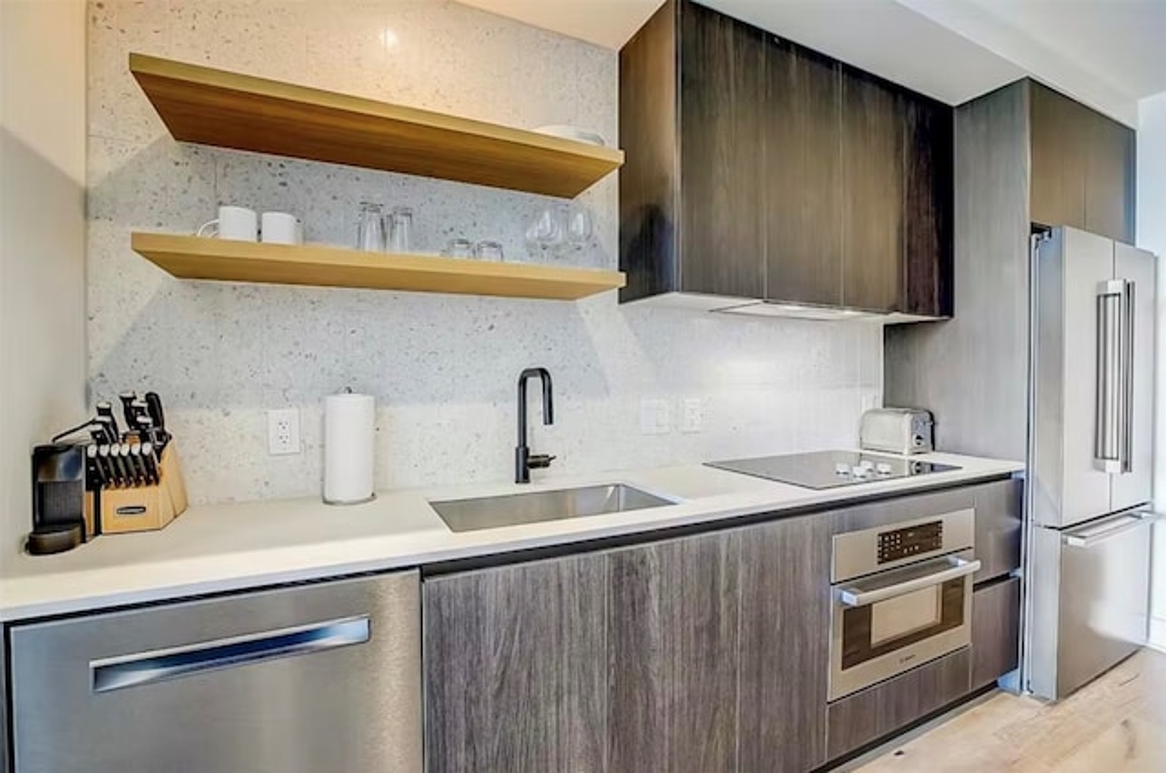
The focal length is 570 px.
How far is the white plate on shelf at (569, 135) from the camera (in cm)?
164.4
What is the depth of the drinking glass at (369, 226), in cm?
154.6
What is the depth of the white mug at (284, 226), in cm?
138.0
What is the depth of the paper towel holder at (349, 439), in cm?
149.6
